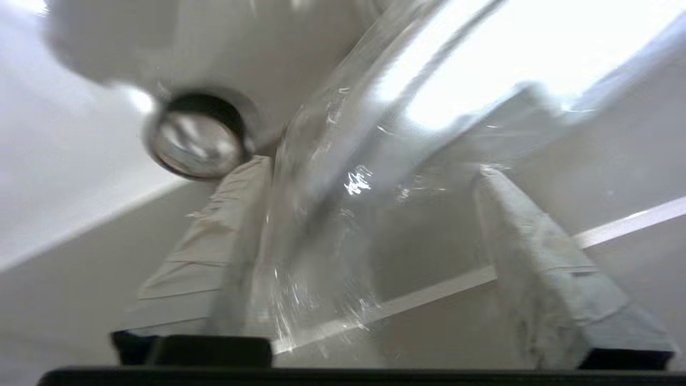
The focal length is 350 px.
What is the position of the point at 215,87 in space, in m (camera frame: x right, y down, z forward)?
(-0.083, -0.069, 0.219)

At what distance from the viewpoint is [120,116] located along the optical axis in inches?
8.77

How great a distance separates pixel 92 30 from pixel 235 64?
75 mm

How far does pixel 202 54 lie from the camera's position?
0.669 ft

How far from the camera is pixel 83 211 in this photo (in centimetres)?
27.2

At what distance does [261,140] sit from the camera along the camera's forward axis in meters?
0.259

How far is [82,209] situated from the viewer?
0.889 ft

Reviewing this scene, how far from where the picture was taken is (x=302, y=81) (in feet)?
0.776

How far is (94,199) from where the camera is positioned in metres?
0.267

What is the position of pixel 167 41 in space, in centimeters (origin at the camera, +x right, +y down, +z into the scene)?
(-10.1, -8.8, 19.5)

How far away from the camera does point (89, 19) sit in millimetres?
177

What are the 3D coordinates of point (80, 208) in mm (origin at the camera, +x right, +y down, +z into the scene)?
(-209, 10, 270)

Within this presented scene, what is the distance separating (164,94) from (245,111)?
0.167ft

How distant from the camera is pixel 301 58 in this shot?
22.5cm
